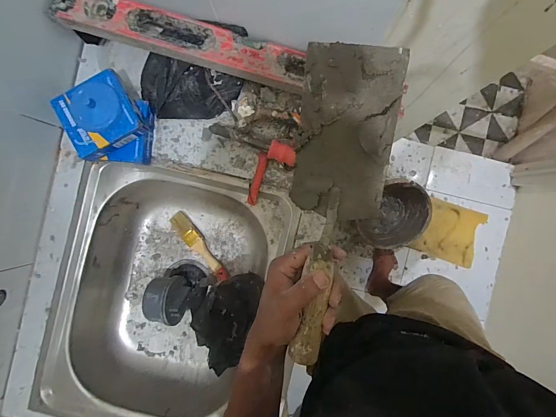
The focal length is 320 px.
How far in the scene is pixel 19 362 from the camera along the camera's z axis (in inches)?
23.45

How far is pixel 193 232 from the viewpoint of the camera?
68.8 cm

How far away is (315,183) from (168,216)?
1.471ft

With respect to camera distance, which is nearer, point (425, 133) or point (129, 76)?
point (129, 76)

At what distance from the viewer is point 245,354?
0.365 m

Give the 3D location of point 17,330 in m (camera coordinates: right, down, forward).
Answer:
(-0.466, 0.219, 0.582)

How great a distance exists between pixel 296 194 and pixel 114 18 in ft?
1.359

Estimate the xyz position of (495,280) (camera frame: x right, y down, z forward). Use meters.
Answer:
(0.945, 0.312, 1.365)

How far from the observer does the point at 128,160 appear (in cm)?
54.4

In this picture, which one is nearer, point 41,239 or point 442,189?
point 41,239

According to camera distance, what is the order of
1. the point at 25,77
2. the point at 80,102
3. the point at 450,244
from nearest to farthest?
1. the point at 80,102
2. the point at 25,77
3. the point at 450,244

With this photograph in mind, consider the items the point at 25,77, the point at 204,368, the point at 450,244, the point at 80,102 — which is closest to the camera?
the point at 80,102

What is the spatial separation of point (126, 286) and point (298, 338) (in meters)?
0.485

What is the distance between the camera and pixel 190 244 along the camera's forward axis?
695 mm

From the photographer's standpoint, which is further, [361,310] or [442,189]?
[442,189]

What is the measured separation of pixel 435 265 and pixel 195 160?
1232 mm

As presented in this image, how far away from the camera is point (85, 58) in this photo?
57.9cm

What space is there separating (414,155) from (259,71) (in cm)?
110.2

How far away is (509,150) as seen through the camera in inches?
54.35

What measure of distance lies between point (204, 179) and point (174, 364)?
413mm

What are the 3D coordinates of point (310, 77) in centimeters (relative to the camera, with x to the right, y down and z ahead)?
(3.1, -12.7, 30.8)

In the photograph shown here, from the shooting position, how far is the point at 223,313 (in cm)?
59.8

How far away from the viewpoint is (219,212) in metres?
0.693
